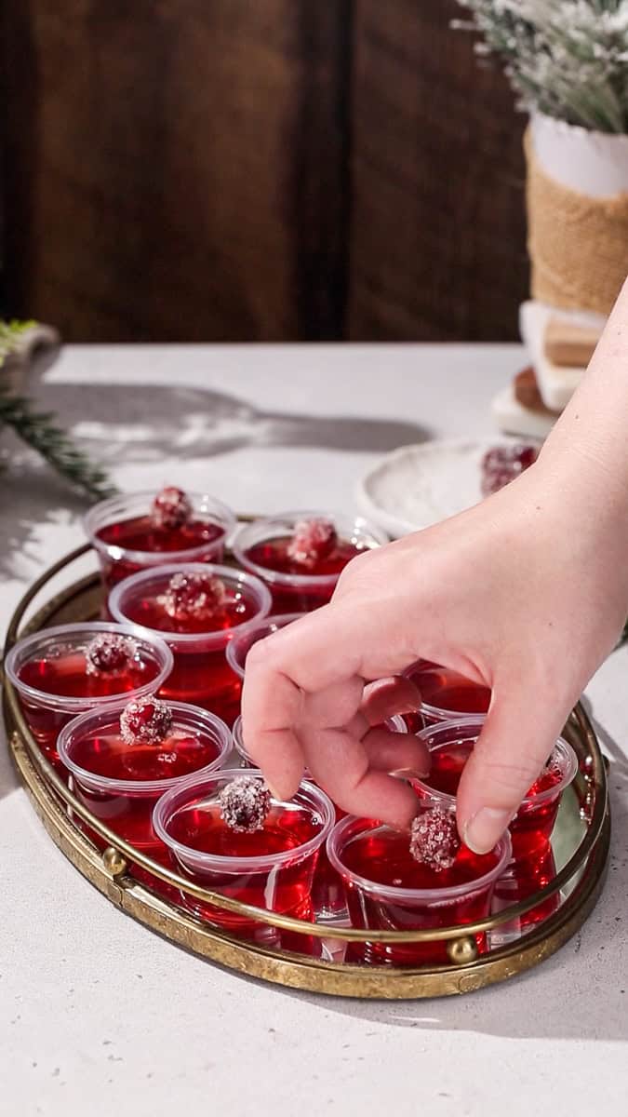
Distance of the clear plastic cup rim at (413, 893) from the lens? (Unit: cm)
73.3 centimeters
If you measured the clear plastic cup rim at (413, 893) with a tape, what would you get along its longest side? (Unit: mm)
58 millimeters
